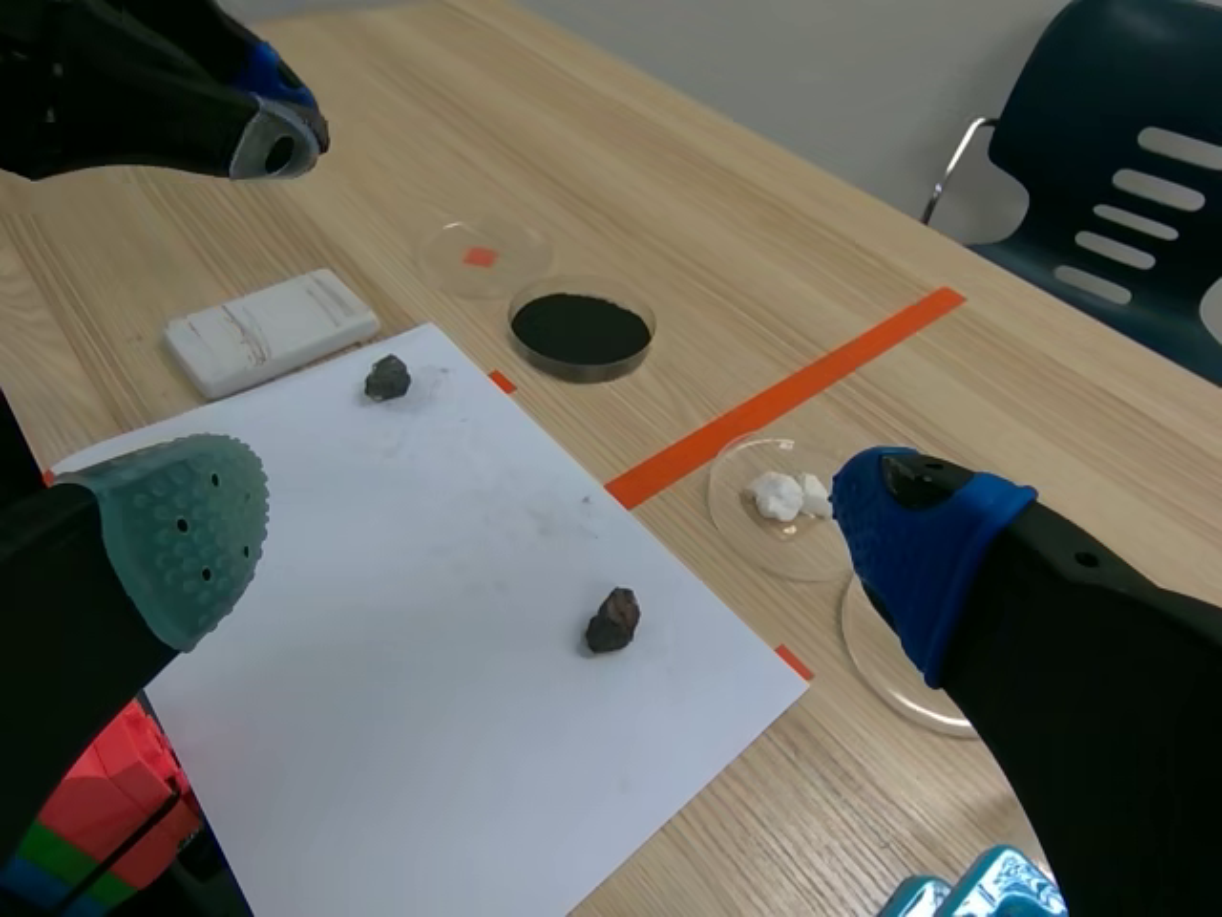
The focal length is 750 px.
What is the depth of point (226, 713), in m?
0.29
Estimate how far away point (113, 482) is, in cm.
8.5
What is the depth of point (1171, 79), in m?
0.90
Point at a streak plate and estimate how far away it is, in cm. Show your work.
Location: (270, 331)
Opposite edges: (180, 364), (362, 301)
Span in the image = sqrt((362 - 180)**2 + (364 - 301)**2) = 193 px
Physical span ~ 10.4 cm
Distance = focal length * physical span / span in the image = 750 * 10.4 / 193 = 40.4 cm
